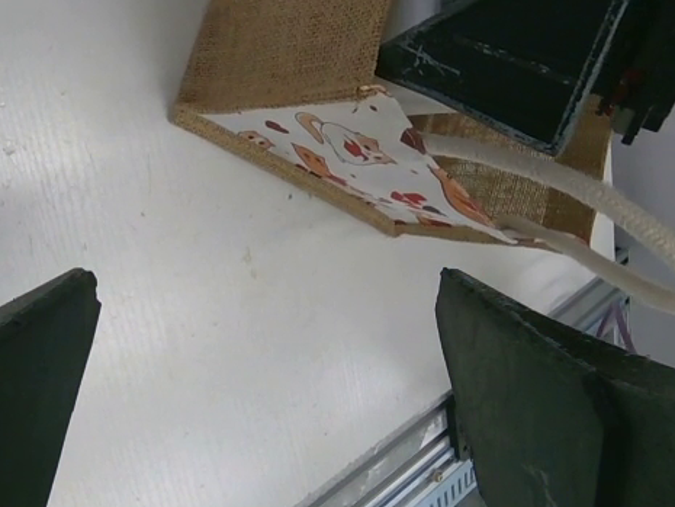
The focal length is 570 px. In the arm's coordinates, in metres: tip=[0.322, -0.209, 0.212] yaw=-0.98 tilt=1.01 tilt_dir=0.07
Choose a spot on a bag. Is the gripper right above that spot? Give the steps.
Bag: pixel (304, 16)
Going straight down, the gripper lands at: (49, 227)
Gap right in the image ≈ 0.089 m
Gap up in the image ≈ 0.103 m
Image right, in the arm's axes = (cos(yaw), sin(yaw)) = (cos(-0.98), sin(-0.98)) = (0.557, -0.830)
Image up, in the arm's axes = (-sin(yaw), cos(yaw)) = (0.830, 0.557)
Move = gap right × image right + gap up × image up = 0.089 × (0.557, -0.830) + 0.103 × (0.830, 0.557) = (0.135, -0.016) m
Goal = tip + move = (0.322, -0.209) + (0.135, -0.016) = (0.457, -0.225) m
Length of the move = √(0.135² + (-0.016)²) = 0.136 m
Lined up (within 0.02 m)? 0.136 ≥ 0.02, so no
